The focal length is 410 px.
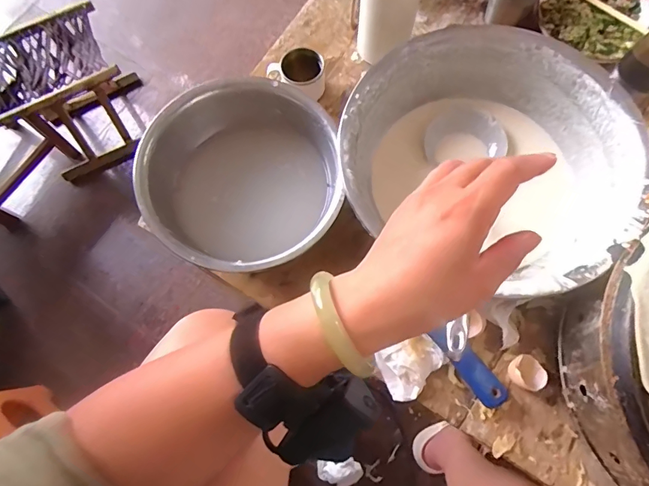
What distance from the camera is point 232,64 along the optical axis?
1451mm

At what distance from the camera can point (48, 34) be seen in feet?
3.341

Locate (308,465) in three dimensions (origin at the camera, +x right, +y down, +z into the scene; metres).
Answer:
(-0.038, 0.516, 0.957)

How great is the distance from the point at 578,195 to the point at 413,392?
0.345 metres

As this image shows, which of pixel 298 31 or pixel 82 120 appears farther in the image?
pixel 82 120

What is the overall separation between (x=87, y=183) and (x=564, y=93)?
1369 millimetres

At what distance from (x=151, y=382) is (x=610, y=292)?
17.12 inches

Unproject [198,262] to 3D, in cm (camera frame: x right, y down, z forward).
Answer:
(-14.6, 2.2, 46.9)

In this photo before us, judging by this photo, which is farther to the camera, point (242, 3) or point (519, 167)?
point (242, 3)

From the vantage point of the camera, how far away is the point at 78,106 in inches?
53.66

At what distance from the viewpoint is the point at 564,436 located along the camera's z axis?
0.497 metres

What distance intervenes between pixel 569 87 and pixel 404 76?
217 millimetres

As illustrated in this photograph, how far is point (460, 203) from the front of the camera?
8.88 inches

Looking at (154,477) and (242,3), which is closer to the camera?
(154,477)

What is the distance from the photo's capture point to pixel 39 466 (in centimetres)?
23.3

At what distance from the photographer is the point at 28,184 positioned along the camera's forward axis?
1.336 metres

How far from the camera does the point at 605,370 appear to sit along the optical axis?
1.342 feet

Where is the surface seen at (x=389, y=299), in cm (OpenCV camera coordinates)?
(3.6, 3.1, 22.8)

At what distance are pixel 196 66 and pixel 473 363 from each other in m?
1.373

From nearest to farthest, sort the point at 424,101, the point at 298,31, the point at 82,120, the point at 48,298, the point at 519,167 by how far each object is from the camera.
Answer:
1. the point at 519,167
2. the point at 424,101
3. the point at 298,31
4. the point at 48,298
5. the point at 82,120

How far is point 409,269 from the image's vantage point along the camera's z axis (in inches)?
9.06

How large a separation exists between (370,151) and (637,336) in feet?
1.231

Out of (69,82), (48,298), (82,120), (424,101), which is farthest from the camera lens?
(82,120)
